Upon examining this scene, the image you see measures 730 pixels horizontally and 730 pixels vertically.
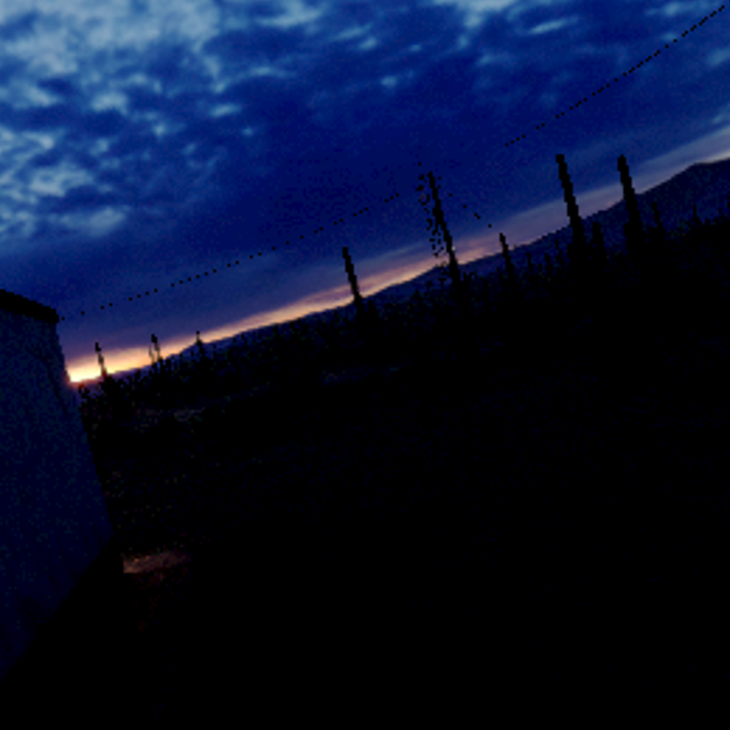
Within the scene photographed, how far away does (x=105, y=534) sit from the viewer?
15019 mm

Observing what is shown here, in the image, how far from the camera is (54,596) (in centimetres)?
1065

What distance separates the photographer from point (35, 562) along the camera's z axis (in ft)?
33.5

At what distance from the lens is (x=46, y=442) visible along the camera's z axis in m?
12.5

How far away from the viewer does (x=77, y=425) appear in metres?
15.2
